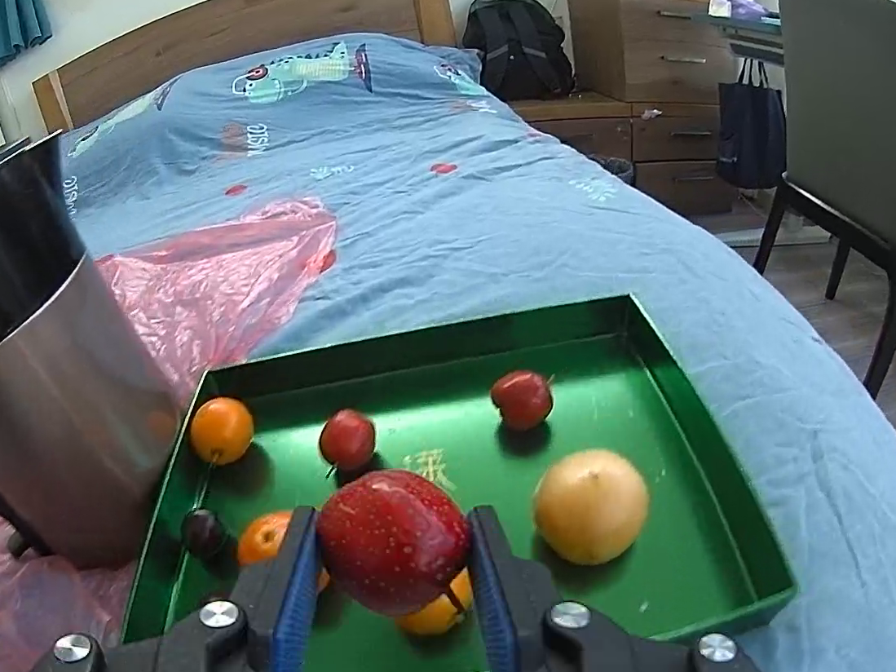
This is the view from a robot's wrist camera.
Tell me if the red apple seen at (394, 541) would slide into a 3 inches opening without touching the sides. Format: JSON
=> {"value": true}
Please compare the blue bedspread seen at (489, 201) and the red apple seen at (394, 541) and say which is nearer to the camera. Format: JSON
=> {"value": "red apple"}
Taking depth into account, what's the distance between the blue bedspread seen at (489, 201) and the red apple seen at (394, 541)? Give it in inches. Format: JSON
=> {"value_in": 20.4}
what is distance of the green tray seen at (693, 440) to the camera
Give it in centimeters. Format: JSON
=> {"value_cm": 23.5}
